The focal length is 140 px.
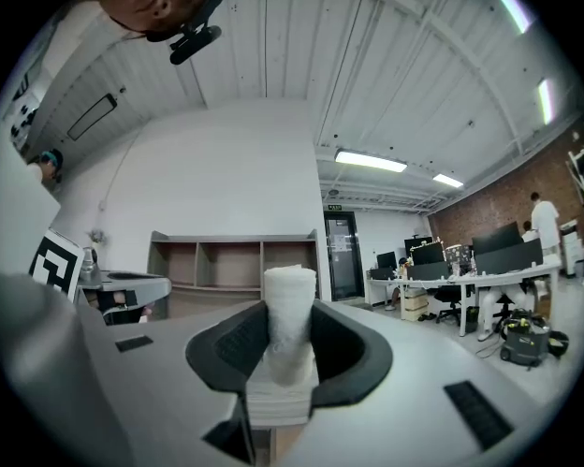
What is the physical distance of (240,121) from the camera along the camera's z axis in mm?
997

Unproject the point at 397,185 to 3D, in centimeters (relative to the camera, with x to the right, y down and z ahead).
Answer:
(258.7, -115.6, 289.0)

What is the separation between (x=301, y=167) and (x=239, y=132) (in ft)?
2.05

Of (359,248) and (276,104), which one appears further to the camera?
(359,248)

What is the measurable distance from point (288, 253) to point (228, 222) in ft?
1.25

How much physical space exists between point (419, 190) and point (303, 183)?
4125 mm

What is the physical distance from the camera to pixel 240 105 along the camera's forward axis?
1.07 meters

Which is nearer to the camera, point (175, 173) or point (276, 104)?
point (175, 173)

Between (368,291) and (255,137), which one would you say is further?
(368,291)

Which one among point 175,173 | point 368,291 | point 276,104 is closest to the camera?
point 175,173

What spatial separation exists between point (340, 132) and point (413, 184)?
2609 millimetres

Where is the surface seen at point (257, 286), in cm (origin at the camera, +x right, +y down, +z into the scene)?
(-17.6, 27.7, 69.6)

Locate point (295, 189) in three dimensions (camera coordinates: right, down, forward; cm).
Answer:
(2.1, -27.6, 85.8)

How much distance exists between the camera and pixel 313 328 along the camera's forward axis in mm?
100

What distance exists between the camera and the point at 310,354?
98 mm

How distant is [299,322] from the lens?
0.10 m

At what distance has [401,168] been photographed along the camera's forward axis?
1.75 metres

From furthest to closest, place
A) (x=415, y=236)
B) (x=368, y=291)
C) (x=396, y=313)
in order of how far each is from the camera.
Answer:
(x=415, y=236) > (x=368, y=291) > (x=396, y=313)

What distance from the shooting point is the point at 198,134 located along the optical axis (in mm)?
924

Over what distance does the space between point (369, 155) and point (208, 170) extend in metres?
1.85

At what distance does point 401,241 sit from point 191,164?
5135 millimetres

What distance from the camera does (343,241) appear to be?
142.29 inches

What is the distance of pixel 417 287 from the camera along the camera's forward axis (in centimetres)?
202.2
